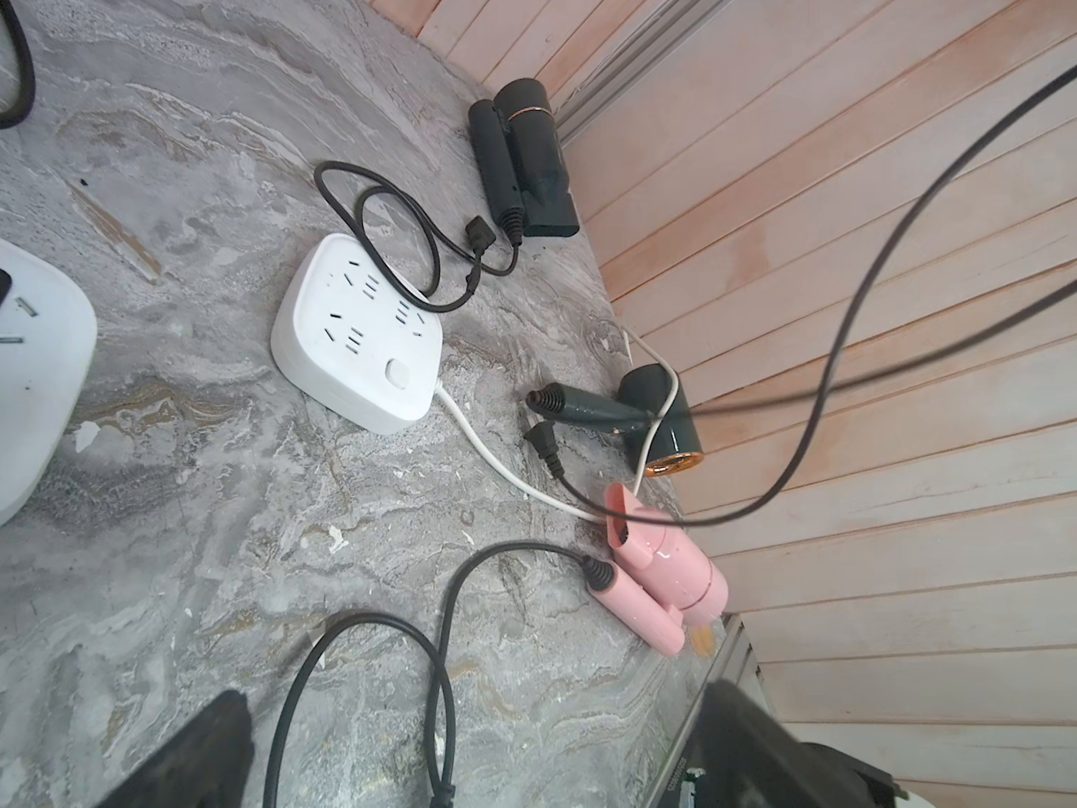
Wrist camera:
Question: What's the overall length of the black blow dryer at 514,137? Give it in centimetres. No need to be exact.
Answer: 16 centimetres.

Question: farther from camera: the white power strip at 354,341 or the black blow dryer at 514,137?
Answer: The black blow dryer.

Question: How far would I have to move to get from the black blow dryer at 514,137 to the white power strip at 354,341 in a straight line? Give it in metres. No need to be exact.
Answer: 0.35 metres.

